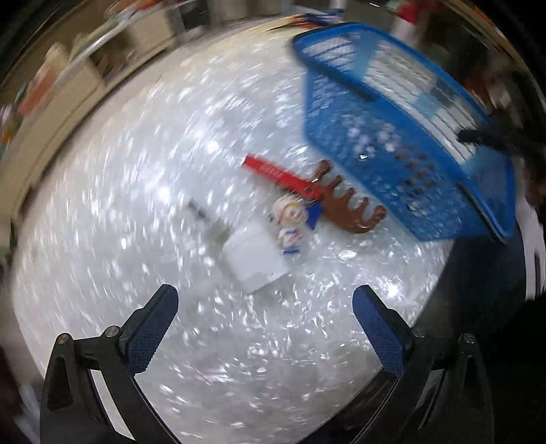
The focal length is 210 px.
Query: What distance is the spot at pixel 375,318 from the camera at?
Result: 7.7 cm.
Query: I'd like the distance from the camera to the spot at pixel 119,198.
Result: 24.2 cm.
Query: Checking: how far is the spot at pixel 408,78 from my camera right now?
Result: 17.8 cm.
